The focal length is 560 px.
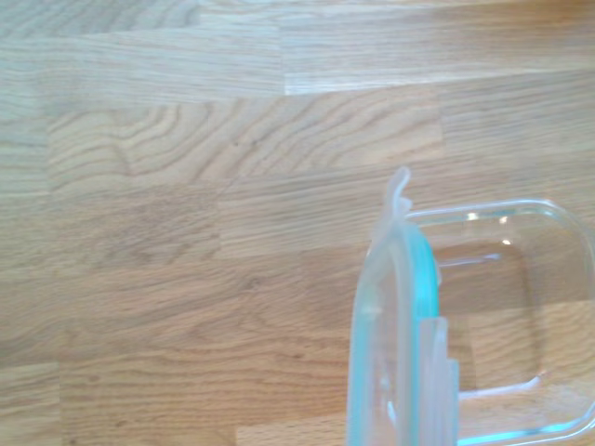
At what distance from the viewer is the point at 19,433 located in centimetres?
32.8

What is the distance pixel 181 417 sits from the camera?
0.34 m

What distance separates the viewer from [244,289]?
0.35 metres

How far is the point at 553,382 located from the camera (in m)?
0.35

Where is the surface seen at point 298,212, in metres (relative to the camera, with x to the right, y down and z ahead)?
(-0.004, -0.009, 0.356)

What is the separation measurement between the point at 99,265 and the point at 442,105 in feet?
0.79

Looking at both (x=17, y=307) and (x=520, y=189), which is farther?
(x=520, y=189)

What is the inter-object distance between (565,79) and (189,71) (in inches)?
9.90

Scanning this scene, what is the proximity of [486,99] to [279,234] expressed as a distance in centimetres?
16.5

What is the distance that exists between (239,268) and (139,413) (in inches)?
4.08

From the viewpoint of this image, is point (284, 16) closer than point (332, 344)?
No

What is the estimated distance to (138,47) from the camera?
36.3 centimetres

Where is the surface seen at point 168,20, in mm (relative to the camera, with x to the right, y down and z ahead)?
(-89, -134, 366)

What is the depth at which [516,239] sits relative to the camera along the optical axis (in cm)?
36.2

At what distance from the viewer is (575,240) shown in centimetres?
36.5

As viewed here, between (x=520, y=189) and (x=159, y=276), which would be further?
(x=520, y=189)

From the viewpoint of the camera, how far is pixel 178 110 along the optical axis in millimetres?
359
